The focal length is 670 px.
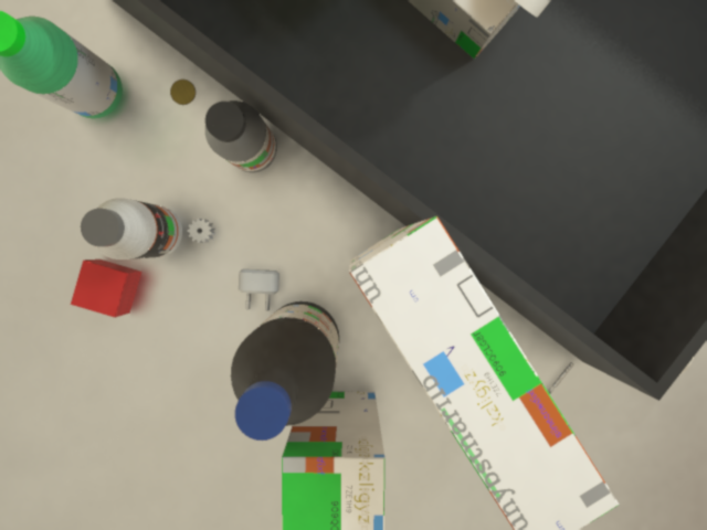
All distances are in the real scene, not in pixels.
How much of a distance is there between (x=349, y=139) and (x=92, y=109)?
0.246 metres

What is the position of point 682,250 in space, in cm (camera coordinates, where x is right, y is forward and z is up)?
(30.4, 62.4, 1.4)

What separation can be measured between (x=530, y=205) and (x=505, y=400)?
0.342 meters

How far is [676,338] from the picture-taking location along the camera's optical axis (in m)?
0.526

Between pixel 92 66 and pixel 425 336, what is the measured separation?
1.341 ft

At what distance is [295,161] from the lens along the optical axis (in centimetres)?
67.1

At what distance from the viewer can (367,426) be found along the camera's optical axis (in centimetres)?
54.6

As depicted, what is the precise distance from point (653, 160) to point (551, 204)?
110 millimetres

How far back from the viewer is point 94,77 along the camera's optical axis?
0.598 metres

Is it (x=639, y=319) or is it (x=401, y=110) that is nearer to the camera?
(x=639, y=319)

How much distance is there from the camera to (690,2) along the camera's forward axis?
0.664m

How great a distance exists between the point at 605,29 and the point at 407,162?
23.6 centimetres

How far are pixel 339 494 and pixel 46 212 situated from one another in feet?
1.369

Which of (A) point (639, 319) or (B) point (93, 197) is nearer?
(A) point (639, 319)

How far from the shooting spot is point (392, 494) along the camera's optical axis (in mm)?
681

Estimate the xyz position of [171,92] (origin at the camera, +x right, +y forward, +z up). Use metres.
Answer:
(-0.180, 0.667, 0.171)

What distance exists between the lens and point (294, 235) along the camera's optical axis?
67.3 centimetres

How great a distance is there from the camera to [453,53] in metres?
0.665

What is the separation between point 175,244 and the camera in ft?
2.162

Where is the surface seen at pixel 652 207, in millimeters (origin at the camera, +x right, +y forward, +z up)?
(297, 670, 58)
